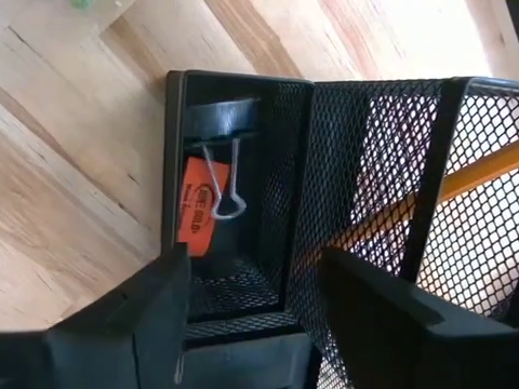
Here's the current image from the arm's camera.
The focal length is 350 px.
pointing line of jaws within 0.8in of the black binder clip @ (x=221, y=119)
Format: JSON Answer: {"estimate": false}
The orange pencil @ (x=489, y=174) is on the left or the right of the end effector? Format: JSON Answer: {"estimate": "right"}
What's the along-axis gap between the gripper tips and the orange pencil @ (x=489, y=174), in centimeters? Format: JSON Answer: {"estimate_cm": 0.9}
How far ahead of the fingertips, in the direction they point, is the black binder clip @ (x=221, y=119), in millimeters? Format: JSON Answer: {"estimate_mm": 66}
